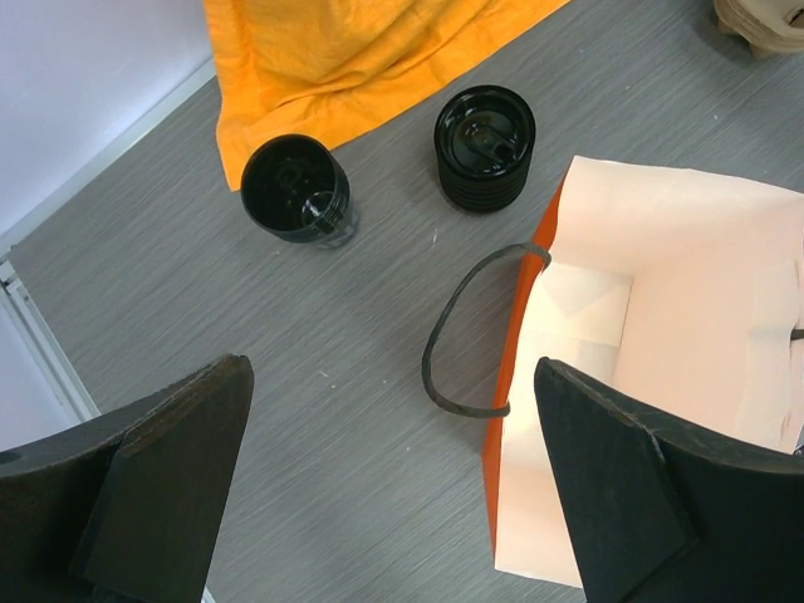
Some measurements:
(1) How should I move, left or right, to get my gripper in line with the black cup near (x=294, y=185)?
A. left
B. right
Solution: A
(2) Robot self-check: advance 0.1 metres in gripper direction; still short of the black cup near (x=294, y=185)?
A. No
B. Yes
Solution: B
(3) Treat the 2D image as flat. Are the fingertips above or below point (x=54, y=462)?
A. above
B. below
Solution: A
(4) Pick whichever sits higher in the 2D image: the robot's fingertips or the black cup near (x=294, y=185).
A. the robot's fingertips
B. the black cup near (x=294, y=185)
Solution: B
